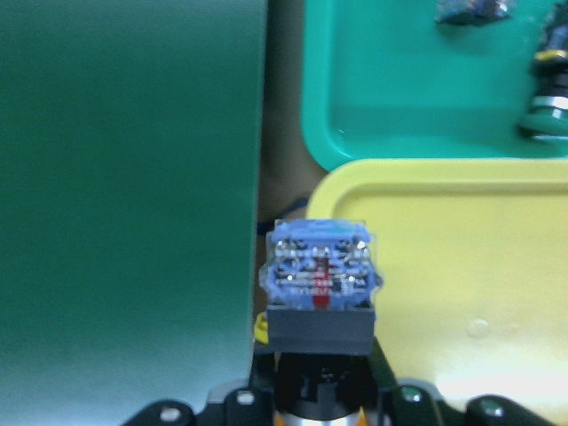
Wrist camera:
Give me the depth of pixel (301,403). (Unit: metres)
About 0.126 m

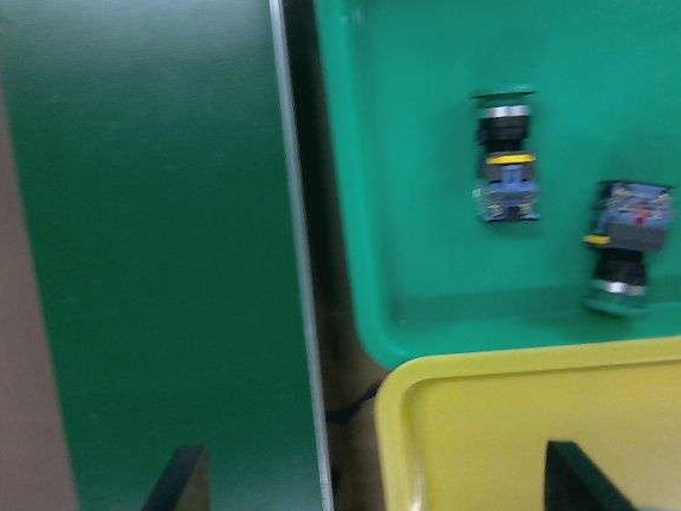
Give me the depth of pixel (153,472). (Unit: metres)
About 0.315 m

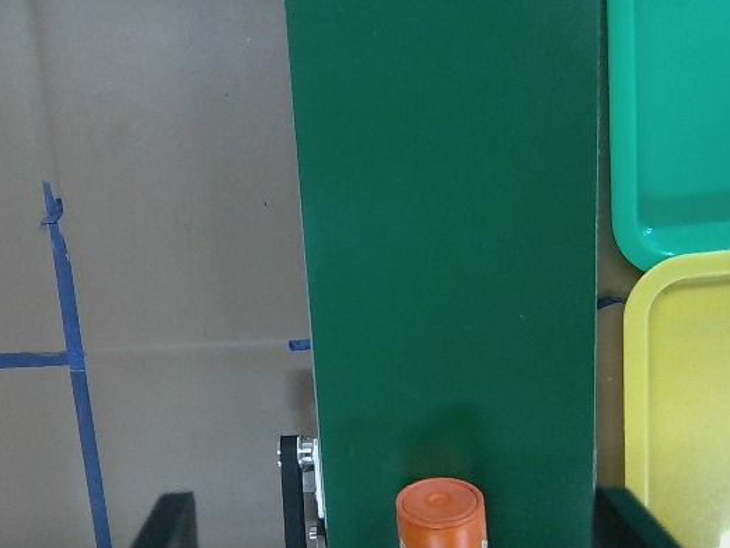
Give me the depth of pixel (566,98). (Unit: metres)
About 0.313 m

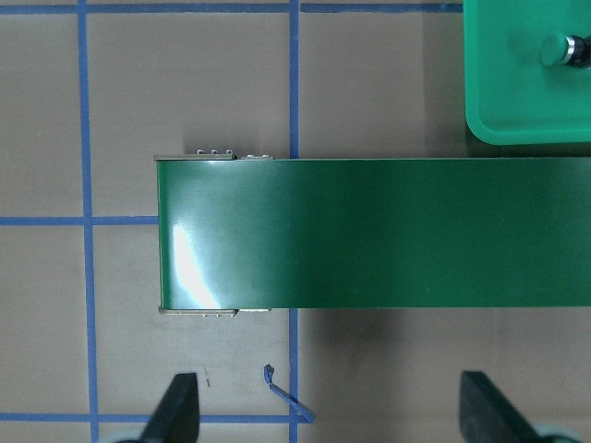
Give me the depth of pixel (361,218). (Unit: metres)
About 0.421 m

